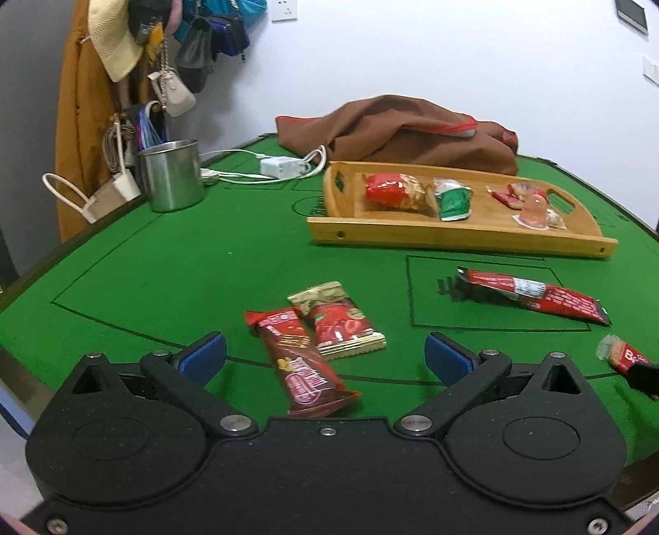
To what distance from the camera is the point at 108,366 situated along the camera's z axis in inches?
2.94

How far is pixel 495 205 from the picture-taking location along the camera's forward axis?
1.235ft

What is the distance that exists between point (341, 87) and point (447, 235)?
0.792 meters

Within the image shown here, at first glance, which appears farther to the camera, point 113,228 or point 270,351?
point 113,228

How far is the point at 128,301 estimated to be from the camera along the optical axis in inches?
8.65

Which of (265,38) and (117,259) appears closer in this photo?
(117,259)

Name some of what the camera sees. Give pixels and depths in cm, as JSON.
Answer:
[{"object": "cup", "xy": [172, 181], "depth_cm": 37.4}, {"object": "long packet", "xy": [531, 293], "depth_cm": 19.8}, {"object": "brown bar", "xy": [301, 366], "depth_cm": 15.2}]

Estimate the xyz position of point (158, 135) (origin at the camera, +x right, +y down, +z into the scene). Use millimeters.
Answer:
(-469, -346, 710)

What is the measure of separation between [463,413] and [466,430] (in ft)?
0.042

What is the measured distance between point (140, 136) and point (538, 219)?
2.995 ft

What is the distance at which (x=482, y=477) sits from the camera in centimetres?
4.0

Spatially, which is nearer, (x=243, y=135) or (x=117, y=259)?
(x=117, y=259)

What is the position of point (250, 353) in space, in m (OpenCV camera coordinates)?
(-0.048, 0.058, 0.179)

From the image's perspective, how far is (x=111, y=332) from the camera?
7.31 inches

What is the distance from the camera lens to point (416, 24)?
71.7 cm

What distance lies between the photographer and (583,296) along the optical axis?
193mm

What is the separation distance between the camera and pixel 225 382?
0.159 m

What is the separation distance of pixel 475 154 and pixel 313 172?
0.285 metres
